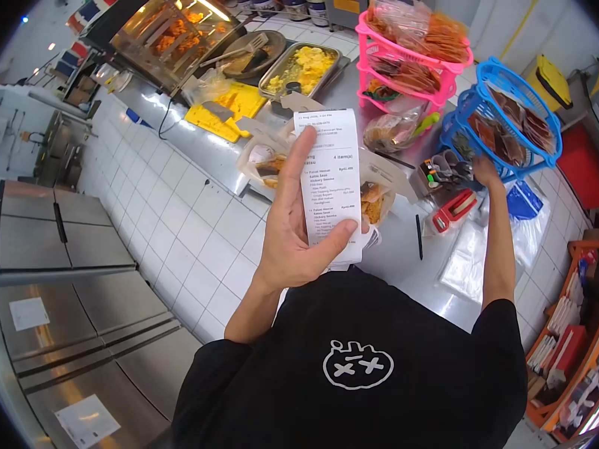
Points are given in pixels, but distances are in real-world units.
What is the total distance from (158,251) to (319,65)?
2.027 metres

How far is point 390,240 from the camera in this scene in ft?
2.108

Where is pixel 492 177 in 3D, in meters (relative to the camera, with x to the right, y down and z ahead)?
(0.468, -0.120, 0.402)

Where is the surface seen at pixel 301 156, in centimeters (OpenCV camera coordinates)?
(0.1, -5.9, 19.5)

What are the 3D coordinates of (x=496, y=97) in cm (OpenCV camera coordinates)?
(45.3, -30.1, 31.8)

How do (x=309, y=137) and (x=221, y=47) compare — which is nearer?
(x=309, y=137)

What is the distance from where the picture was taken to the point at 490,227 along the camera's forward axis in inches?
15.21

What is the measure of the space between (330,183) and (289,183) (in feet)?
0.133

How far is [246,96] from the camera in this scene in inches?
31.47

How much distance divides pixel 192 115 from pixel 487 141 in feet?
3.583

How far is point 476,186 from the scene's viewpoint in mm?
612

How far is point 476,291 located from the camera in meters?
0.553

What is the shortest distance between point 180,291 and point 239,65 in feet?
5.907

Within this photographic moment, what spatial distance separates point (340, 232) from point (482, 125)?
0.580 m

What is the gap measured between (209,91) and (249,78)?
0.184 m

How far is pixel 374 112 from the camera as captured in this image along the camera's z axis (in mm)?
715

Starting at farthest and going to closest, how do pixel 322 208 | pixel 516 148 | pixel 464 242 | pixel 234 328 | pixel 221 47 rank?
pixel 221 47, pixel 464 242, pixel 516 148, pixel 234 328, pixel 322 208

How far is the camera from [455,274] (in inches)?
22.67

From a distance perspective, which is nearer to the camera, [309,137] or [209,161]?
[309,137]

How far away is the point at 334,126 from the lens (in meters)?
0.192

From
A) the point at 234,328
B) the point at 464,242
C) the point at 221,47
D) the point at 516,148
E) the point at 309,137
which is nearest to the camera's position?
the point at 309,137

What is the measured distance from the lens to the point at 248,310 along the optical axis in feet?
1.006

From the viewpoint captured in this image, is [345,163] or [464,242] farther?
[464,242]
